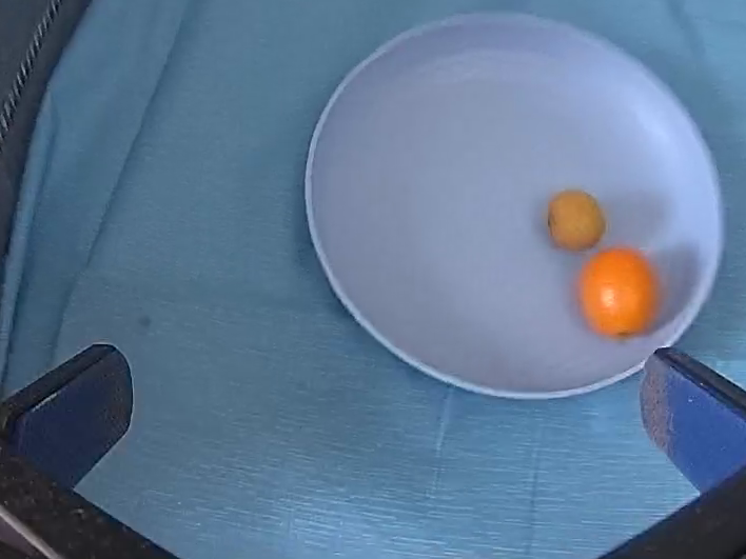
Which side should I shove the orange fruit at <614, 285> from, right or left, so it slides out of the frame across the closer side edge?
left
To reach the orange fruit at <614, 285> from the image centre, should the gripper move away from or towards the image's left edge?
away from
